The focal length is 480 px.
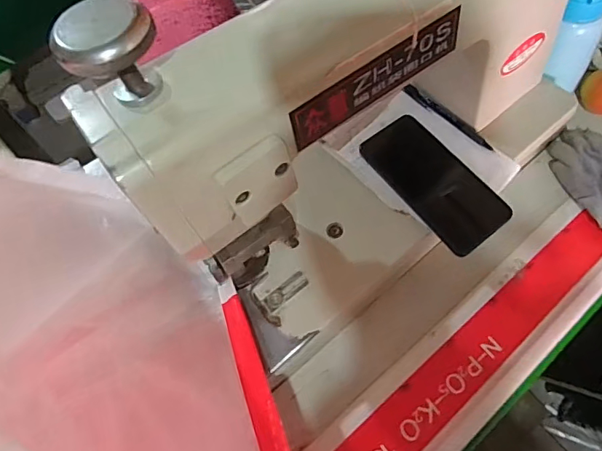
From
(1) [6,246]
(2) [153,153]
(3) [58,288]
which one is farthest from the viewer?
(3) [58,288]

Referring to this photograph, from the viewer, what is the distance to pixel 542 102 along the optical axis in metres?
0.535

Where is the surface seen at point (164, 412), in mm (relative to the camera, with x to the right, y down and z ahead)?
(-104, 143, 408)

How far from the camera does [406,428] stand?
457 millimetres

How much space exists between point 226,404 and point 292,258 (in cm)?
14.6

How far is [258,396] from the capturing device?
422mm

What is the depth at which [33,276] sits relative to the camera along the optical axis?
0.414 m

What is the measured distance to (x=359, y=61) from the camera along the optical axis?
12.44 inches

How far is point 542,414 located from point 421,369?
2.426 ft

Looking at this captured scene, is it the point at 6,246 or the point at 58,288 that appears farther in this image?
the point at 58,288

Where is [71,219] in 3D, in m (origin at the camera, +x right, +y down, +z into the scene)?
(-0.193, -0.009, 0.431)

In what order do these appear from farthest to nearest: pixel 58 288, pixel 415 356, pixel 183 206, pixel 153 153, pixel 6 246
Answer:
pixel 415 356, pixel 58 288, pixel 6 246, pixel 183 206, pixel 153 153

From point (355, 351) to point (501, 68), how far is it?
0.325 meters

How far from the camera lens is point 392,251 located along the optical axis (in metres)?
0.483

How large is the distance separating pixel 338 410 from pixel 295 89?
1.040ft

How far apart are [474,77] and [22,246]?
1.426 ft

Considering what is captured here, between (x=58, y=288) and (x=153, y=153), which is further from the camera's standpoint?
(x=58, y=288)

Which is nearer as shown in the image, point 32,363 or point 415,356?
point 32,363

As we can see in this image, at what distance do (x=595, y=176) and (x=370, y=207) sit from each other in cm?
26.3

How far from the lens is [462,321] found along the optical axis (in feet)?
1.600

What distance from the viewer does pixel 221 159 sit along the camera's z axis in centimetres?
30.8

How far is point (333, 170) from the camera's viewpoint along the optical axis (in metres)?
0.529

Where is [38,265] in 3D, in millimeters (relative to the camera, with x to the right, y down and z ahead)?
(-209, 28, 415)
